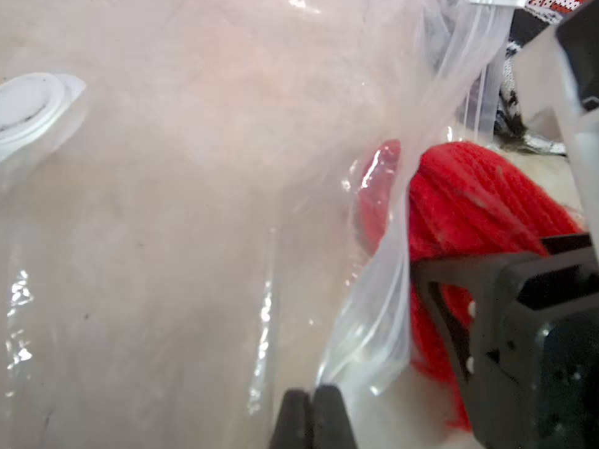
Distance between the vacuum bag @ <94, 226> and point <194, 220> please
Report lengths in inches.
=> Around 1.6 in.
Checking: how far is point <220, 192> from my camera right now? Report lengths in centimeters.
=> Around 21.1 cm.
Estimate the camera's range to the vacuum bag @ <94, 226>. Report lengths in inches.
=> Around 7.0 in.
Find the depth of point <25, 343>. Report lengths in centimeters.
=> Around 14.7 cm.
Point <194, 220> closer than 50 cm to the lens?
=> Yes.
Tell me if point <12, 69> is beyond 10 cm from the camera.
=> Yes.
